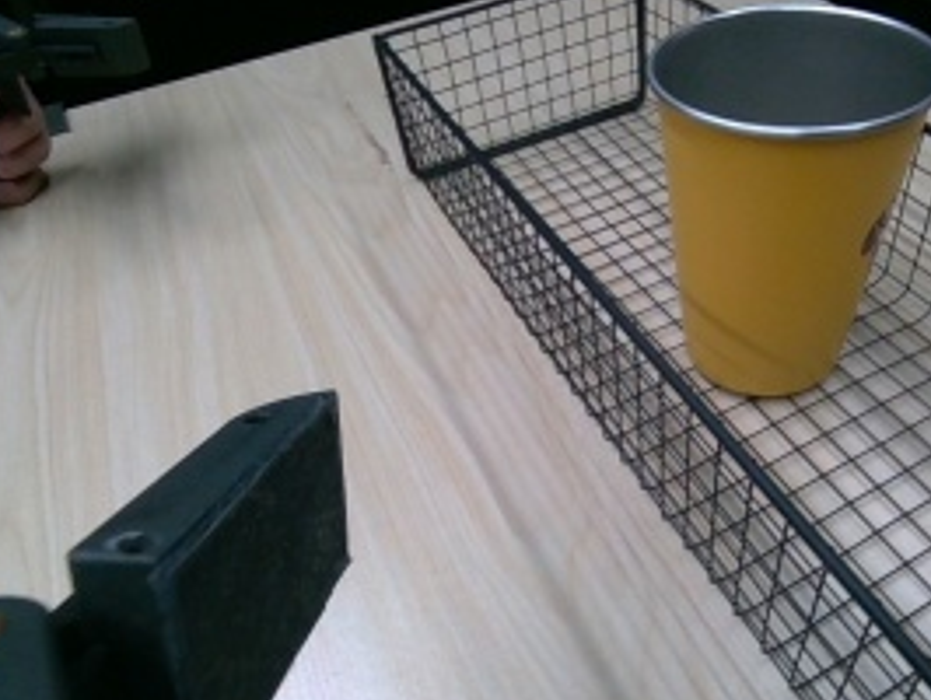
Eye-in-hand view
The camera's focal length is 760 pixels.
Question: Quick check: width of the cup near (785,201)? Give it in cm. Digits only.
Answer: 6.7

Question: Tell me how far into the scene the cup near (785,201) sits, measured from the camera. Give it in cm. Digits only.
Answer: 21.0

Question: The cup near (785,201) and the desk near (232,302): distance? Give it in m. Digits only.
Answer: 0.258

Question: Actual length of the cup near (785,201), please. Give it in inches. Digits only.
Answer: 4.8

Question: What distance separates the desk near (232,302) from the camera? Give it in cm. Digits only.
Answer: 35.0

